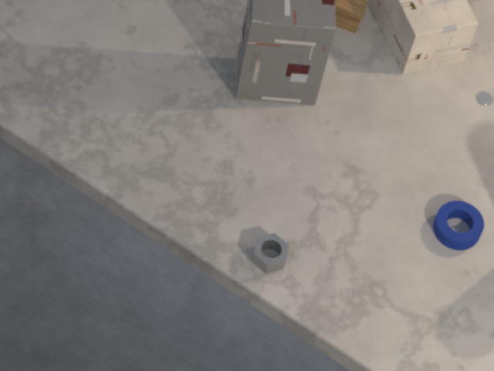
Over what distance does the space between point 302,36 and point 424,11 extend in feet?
0.655

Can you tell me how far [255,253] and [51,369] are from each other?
2.673 ft

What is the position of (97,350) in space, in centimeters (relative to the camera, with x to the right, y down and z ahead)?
(-24.1, 26.6, 262.3)

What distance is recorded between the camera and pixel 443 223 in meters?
1.934

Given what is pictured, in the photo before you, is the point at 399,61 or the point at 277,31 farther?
the point at 399,61

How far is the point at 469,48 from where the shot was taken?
210.9cm

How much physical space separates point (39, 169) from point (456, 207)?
1.043 metres

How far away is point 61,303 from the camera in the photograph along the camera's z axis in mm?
2660

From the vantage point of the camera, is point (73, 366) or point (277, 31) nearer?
point (277, 31)

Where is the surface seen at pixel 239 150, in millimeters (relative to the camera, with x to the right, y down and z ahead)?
(-9, -43, 1978)

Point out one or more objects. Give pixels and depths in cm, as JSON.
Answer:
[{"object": "nut", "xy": [272, 244], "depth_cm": 189.9}, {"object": "box", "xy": [284, 49], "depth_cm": 193.3}]

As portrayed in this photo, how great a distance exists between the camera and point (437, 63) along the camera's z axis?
2078mm

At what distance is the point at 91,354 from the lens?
2.618 meters

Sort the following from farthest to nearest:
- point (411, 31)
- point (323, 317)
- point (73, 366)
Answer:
point (73, 366) > point (411, 31) > point (323, 317)

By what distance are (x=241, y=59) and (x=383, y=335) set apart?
0.380 meters

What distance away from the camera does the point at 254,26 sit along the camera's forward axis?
1.896 m

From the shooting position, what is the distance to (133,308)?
105.22 inches

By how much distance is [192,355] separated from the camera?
8.660 feet
